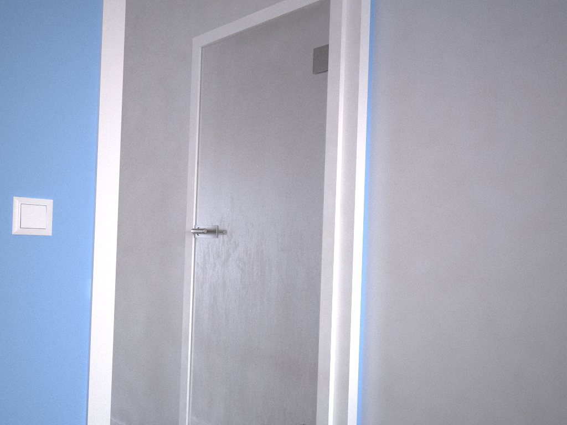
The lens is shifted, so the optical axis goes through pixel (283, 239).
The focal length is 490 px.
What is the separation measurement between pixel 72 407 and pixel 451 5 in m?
1.68

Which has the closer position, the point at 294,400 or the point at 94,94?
the point at 94,94

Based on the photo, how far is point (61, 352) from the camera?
111 centimetres

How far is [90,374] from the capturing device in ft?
3.76

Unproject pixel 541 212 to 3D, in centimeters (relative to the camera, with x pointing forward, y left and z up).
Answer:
(145, -76, 8)

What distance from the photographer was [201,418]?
7.78 ft

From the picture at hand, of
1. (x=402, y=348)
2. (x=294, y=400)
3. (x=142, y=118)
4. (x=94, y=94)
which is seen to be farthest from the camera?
(x=142, y=118)

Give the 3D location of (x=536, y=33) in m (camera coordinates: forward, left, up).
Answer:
(1.47, -0.76, 0.62)

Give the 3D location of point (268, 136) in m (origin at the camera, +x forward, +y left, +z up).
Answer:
(2.12, 0.06, 0.45)

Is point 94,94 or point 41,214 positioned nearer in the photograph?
point 41,214

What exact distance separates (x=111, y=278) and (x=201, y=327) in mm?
1259

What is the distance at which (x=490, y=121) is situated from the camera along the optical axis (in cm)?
156

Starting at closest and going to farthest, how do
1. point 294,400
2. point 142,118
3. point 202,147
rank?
point 294,400 → point 202,147 → point 142,118

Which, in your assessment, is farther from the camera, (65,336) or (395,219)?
(395,219)

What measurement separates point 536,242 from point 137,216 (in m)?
2.47

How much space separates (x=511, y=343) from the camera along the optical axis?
4.91ft

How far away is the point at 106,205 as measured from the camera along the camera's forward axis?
116 centimetres

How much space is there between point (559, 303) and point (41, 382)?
137 cm

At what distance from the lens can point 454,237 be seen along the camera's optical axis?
164 cm

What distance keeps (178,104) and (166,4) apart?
68 cm

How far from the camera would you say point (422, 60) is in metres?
1.74

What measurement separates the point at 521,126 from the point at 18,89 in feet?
4.48

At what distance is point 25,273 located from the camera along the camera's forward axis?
3.45ft
